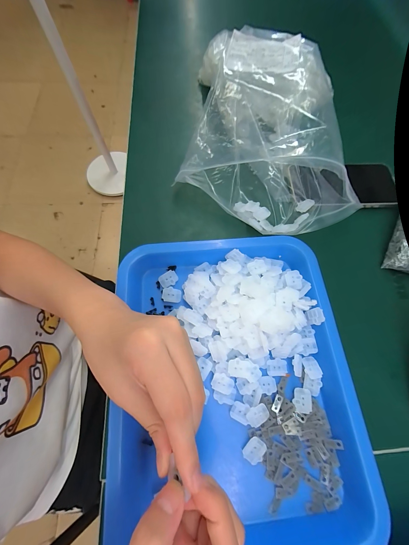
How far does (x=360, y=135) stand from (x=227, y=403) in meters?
0.526

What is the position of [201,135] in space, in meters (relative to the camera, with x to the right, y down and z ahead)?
(-0.004, -0.196, 0.309)

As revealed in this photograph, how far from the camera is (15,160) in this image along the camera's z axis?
1.161 m

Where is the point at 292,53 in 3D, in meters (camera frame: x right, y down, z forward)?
(0.119, -0.298, 0.295)

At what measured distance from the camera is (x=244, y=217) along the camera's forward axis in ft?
0.952

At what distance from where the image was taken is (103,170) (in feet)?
3.590

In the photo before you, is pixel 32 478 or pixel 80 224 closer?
pixel 32 478

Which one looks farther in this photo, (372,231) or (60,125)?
(60,125)

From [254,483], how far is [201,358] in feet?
0.381

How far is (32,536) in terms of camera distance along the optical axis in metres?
0.361

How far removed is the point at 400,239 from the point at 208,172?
26.5 centimetres

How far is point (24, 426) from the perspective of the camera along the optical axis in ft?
0.969

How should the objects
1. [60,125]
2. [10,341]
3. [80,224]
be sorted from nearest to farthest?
[10,341] → [80,224] → [60,125]

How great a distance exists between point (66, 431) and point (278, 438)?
1.140 ft

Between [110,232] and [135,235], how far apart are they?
0.878 metres

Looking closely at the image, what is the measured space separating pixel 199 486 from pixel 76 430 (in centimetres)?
37.1

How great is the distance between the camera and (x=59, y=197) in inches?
43.18

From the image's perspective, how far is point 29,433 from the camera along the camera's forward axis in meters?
0.301

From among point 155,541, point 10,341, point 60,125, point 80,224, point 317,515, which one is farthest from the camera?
point 60,125

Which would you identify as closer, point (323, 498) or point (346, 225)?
point (323, 498)

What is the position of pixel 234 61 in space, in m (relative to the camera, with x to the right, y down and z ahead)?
(0.040, -0.286, 0.294)

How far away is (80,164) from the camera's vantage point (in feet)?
3.751

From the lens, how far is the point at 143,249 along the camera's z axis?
0.807ft
